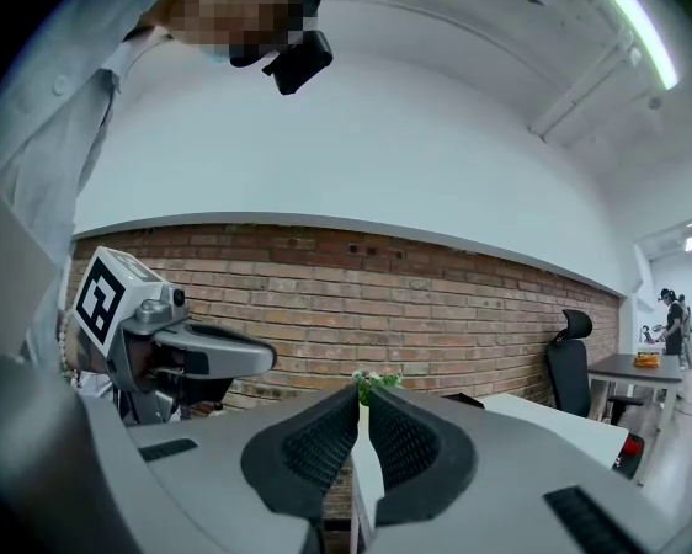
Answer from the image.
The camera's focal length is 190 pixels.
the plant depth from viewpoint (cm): 51.5
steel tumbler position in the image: No steel tumbler visible
